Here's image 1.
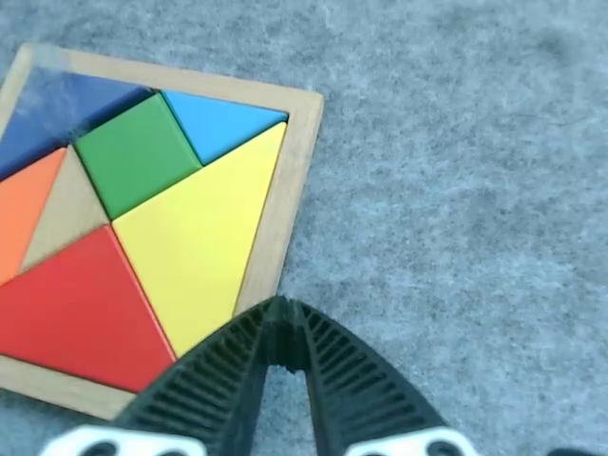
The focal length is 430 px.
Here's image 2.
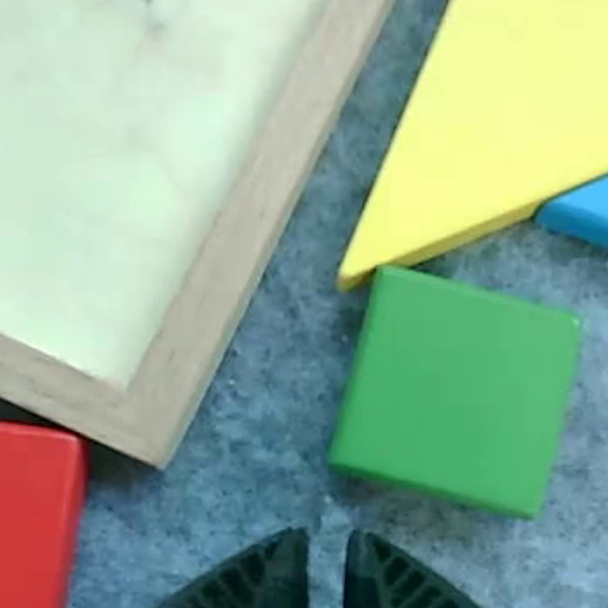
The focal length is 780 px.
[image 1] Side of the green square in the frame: left.
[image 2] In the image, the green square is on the right.
